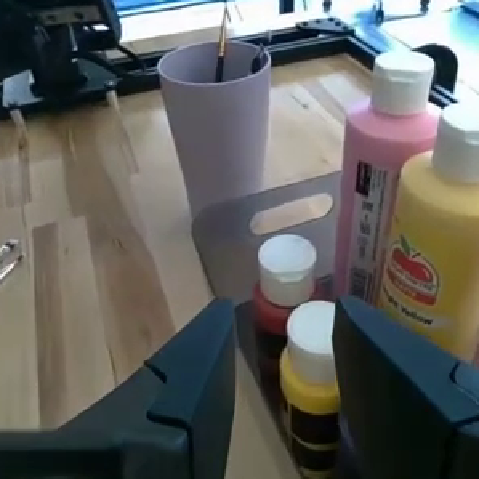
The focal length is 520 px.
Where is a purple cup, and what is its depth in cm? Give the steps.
Position in the image: (217, 111)
Edge pixels: (171, 136), (268, 113)
Size in pixels = sqrt((268 - 171)^2 + (136 - 113)^2) = 100 px
Actual size: about 6.9 cm
Distance from the camera = focal length * actual size / size in pixels = 520 * 6.9 / 100 = 35.9 cm
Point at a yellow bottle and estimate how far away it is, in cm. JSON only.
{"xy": [462, 193], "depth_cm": 20.0}
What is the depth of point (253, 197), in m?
0.312
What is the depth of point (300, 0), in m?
3.343
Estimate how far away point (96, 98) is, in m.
0.603
